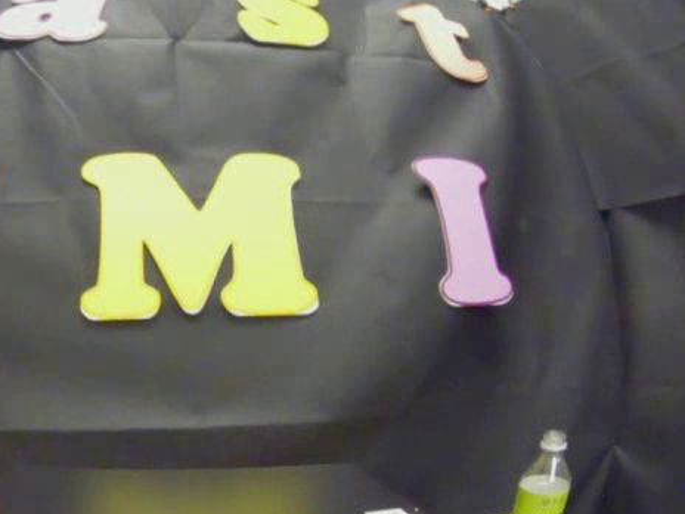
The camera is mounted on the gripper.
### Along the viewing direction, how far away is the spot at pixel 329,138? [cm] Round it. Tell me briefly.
It's roughly 84 centimetres from the lens.

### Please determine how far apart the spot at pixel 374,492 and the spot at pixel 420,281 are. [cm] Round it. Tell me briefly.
approx 48 centimetres

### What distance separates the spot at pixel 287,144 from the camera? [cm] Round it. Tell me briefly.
Close to 81 centimetres.

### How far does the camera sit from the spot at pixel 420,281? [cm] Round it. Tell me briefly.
That's 78 centimetres.

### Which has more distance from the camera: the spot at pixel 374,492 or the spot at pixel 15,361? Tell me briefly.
That's the spot at pixel 15,361.

